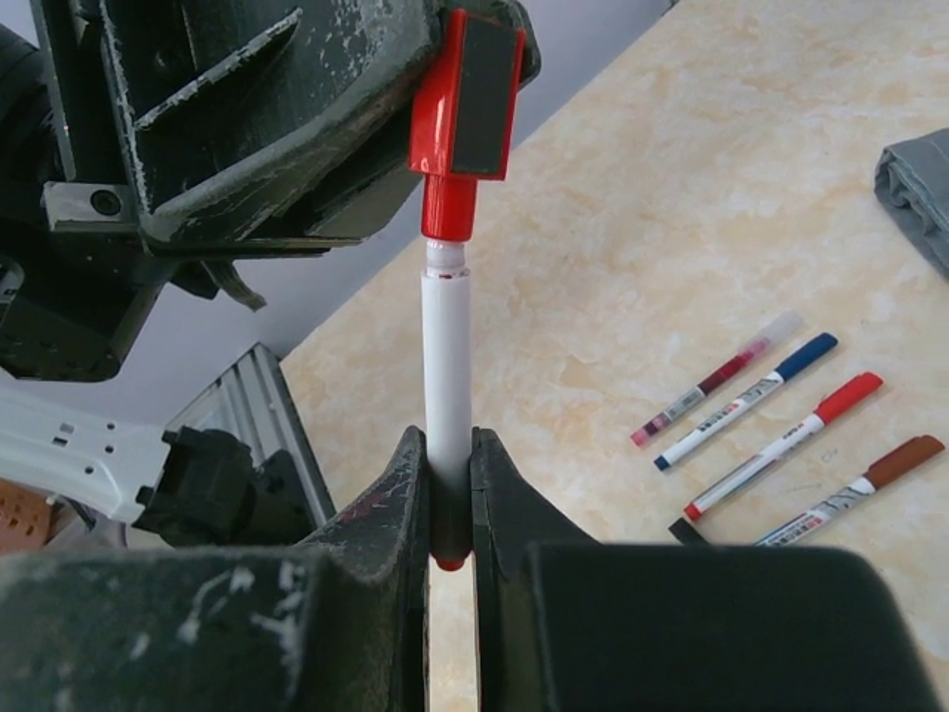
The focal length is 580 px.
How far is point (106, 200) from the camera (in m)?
0.127
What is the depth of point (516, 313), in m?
0.549
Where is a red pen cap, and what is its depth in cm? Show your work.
Location: (862, 384)
Opposite edges: (819, 416), (877, 375)
Span in pixels = √((877 - 819)² + (416 - 375)²) = 71 px
Real span ≈ 4.1 cm
Distance from the camera = focal length × real span / span in pixels = 580 × 4.1 / 71 = 33.5 cm
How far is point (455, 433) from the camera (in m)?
0.115
